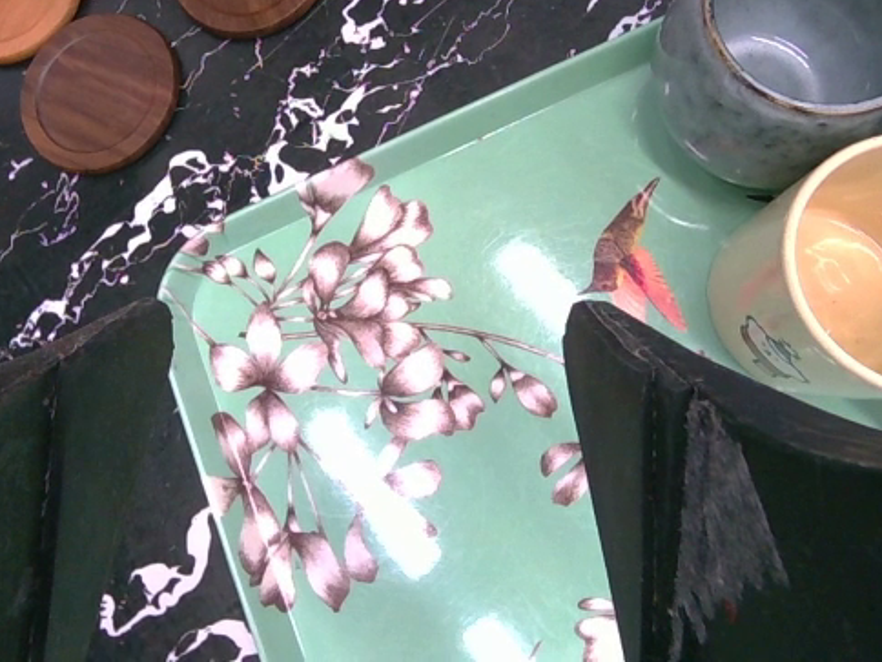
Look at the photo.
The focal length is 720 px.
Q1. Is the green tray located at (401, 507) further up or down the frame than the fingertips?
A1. down

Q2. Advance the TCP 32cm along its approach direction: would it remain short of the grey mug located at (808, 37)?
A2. no

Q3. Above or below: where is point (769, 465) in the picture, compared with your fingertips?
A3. below

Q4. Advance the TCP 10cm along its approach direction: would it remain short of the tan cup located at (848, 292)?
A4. no

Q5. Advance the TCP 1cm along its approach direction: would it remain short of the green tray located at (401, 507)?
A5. yes

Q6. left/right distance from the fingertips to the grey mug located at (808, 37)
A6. 18.4cm right

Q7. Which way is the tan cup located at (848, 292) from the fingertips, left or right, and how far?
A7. 19.1cm right

